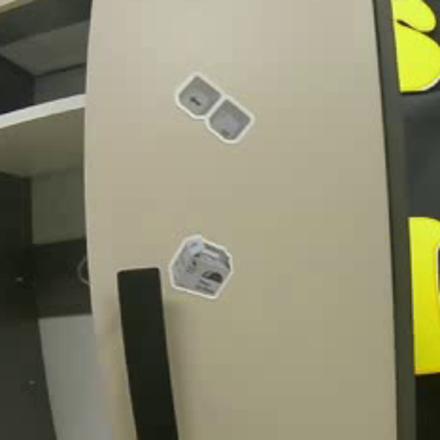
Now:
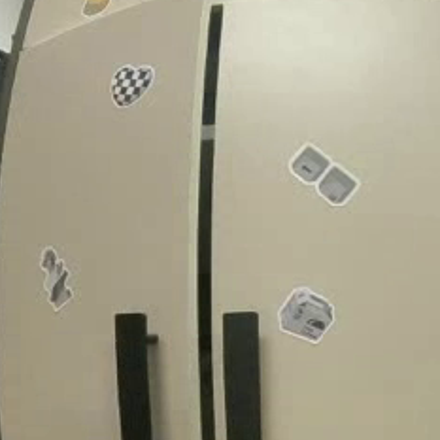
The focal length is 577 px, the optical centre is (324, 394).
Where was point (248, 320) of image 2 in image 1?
[150, 277]
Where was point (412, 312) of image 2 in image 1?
[307, 258]
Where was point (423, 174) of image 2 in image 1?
[314, 120]
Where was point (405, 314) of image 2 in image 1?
[299, 261]
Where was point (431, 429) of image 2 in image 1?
[334, 374]
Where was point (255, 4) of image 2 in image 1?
out of view
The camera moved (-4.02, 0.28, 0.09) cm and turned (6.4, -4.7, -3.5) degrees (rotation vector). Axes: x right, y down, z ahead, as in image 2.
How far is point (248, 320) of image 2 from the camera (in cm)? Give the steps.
Match in image 1: (150, 277)
Lens distortion: too large to triangulate
Depth by eye ≈ 42.9 cm
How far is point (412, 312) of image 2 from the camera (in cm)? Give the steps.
Match in image 1: (307, 258)
Lens distortion: too large to triangulate
Depth by eye ≈ 43.7 cm
